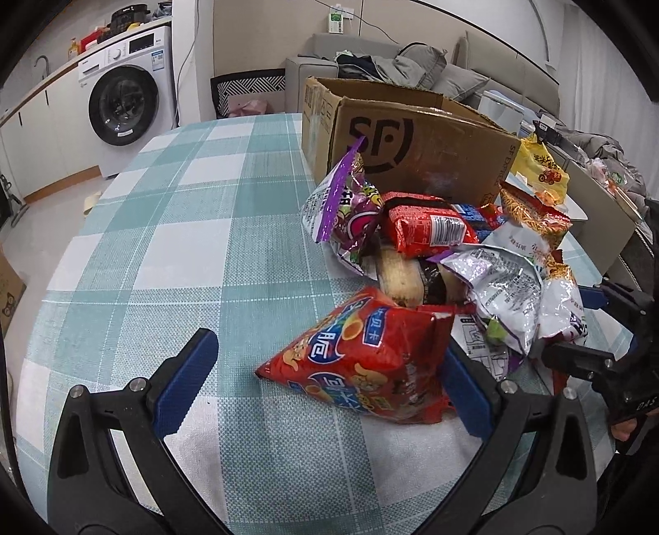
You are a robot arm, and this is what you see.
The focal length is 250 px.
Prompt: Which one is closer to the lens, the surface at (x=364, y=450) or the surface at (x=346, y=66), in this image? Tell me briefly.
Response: Looks like the surface at (x=364, y=450).

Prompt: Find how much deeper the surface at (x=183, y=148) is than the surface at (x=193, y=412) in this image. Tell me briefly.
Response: Around 28.4 cm, I think.

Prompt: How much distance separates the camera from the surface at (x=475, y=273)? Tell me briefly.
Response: The camera is 15.1 cm from the surface at (x=475, y=273).

